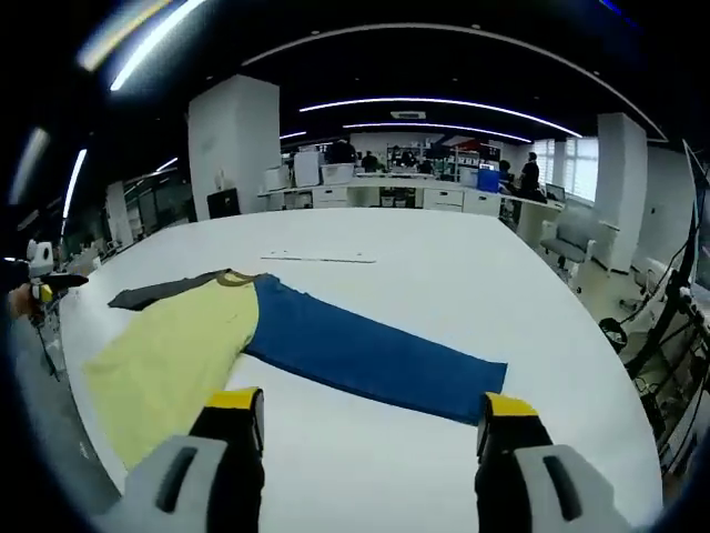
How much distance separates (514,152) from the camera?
439.2cm

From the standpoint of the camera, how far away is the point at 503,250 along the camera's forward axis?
543 millimetres

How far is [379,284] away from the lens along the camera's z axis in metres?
0.412

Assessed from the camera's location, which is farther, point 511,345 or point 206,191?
point 206,191

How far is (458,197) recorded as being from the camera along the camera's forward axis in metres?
2.052

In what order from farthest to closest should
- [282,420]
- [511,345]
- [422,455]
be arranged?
1. [511,345]
2. [282,420]
3. [422,455]

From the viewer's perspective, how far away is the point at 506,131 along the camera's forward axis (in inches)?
162.71

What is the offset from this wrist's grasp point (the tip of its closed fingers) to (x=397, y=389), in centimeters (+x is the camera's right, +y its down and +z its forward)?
(1.9, 4.9, 8.7)

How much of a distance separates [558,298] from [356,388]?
39.9 centimetres

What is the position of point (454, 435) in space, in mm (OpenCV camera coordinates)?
(73, 128, 158)

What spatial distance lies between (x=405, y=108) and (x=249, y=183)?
13.906 feet

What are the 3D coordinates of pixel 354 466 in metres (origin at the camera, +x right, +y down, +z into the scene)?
(-0.010, 0.143, 0.142)

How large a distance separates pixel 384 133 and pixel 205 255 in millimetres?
5748

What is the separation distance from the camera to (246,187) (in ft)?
7.974

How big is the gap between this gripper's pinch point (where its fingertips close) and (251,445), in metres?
0.085

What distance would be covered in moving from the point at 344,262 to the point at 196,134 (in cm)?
338.3

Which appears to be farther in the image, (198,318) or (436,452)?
(198,318)

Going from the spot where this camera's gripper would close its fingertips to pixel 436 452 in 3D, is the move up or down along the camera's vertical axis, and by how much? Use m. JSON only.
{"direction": "down", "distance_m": 0.080}

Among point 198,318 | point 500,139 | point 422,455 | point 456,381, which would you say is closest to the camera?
point 422,455

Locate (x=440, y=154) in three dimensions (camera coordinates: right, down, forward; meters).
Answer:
(1.742, -3.054, 4.760)

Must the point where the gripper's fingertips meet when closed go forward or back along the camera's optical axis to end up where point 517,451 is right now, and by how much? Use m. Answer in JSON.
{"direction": "back", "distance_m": 0.077}

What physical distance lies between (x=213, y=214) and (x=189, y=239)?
196.6cm

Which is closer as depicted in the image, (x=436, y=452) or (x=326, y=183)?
(x=436, y=452)

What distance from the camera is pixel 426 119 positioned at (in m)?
4.497

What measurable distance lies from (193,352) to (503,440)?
1.149 ft

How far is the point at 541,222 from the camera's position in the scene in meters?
2.090

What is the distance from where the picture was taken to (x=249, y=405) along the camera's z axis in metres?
0.079
